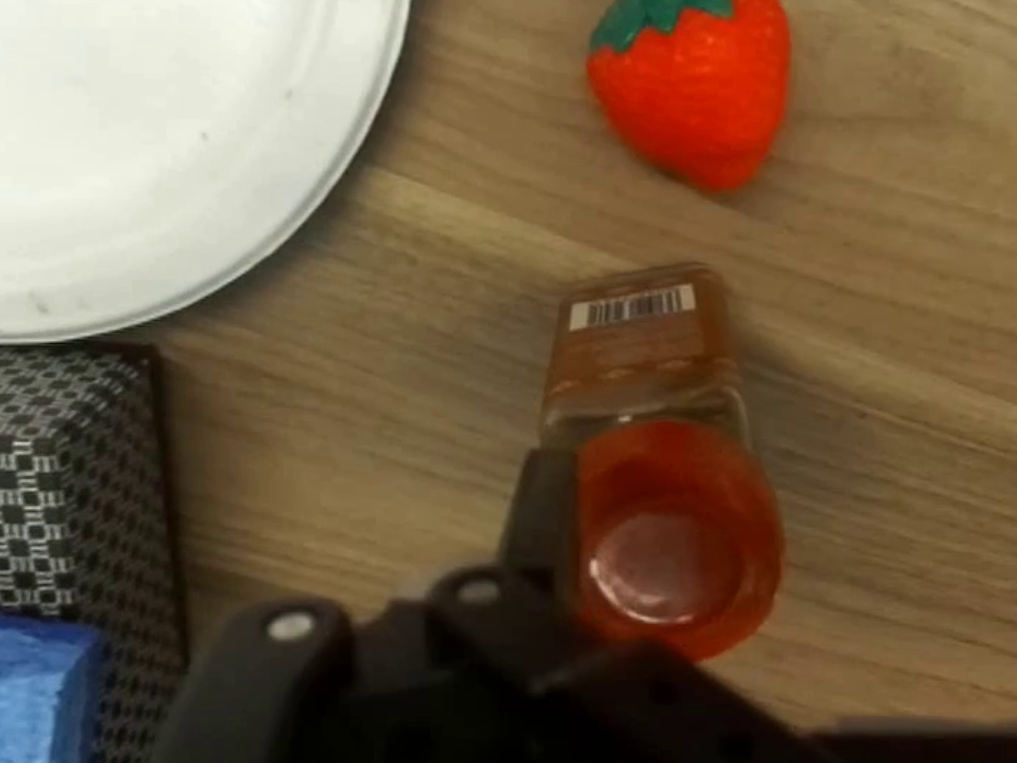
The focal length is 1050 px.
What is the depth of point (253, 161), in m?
0.248
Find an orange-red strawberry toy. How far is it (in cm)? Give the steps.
Location: (702, 79)
Edges: (601, 17), (786, 110)
Span in the image = sqrt((786 - 601)**2 + (110 - 17)**2) = 207 px
Actual span ~ 4.4 cm
Depth = focal length * actual span / span in the image = 1050 * 4.4 / 207 = 22.3 cm
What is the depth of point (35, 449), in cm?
22.5
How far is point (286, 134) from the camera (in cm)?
24.4
